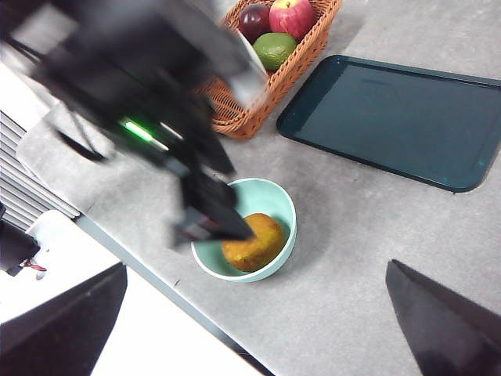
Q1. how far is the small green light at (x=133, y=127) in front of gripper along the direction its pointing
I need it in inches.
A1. 5 inches

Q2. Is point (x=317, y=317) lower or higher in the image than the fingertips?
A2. lower

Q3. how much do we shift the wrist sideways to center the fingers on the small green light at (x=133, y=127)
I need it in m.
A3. left 0.08 meters

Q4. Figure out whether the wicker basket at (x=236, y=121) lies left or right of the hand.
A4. left

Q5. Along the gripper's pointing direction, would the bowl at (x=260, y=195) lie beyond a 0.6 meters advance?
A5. nope

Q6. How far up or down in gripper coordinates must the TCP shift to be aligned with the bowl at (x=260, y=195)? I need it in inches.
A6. down 4 inches

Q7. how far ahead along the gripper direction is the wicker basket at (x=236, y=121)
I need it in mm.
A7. 359 millimeters

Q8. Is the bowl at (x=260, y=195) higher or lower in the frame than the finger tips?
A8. higher

